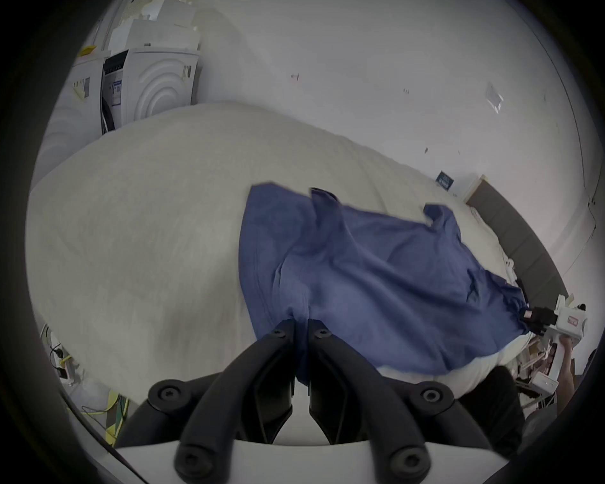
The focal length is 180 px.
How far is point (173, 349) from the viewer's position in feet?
0.355

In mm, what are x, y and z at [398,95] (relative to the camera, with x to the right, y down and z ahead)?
(587, -899, 766)

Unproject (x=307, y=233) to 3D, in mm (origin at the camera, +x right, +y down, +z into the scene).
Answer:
(7, -11, 234)

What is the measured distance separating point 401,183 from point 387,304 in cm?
58.4

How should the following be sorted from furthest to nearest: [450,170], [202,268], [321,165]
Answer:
[450,170] > [321,165] > [202,268]

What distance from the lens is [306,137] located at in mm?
591

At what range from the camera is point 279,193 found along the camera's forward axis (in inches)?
10.73

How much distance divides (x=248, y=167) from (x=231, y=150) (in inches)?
3.23

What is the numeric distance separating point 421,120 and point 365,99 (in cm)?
41.0

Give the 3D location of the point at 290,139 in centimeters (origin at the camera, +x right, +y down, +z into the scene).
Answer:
(-3.7, -32.7, 51.6)

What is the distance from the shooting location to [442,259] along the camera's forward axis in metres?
0.302

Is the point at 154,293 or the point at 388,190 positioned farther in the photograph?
the point at 388,190

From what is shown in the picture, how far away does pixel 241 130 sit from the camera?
0.450 meters

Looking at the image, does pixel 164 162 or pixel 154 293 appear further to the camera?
pixel 164 162

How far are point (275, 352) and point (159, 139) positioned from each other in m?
0.513

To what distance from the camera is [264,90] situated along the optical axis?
2.722ft

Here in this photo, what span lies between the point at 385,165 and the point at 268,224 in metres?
0.713

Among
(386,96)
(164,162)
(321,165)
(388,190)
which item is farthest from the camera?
(386,96)

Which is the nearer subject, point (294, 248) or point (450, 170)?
point (294, 248)

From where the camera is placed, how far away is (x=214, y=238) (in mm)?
193

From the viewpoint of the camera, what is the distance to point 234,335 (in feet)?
0.446

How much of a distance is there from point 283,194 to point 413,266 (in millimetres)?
242

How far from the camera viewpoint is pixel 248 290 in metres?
0.166
